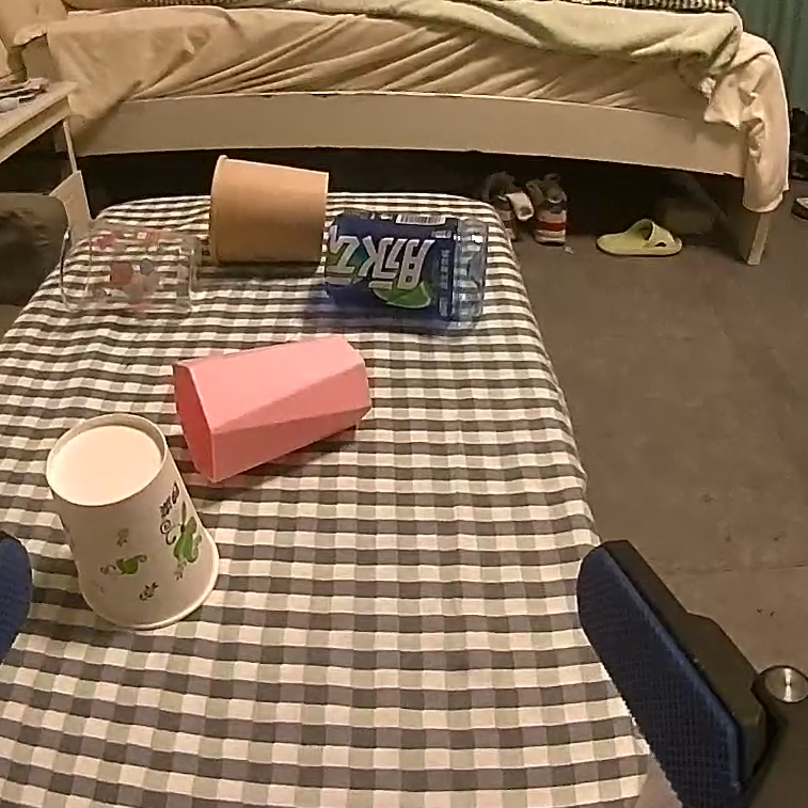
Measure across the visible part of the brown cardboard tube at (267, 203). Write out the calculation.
True span ≈ 7.7 cm
Edges: (262, 262), (272, 164)
Span in the image = √((272 − 262)² + (262 − 164)²) = 99 px
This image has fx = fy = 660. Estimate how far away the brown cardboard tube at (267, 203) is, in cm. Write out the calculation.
Distance = focal length × true span / span in the image = 660 × 7.7 / 99 = 51.3 cm
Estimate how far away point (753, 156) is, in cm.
130.9
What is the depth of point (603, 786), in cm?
20.0
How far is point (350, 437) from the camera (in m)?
0.375
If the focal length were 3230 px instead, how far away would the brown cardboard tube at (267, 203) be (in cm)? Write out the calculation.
Distance = focal length × true span / span in the image = 3230 × 7.7 / 99 = 251.2 cm
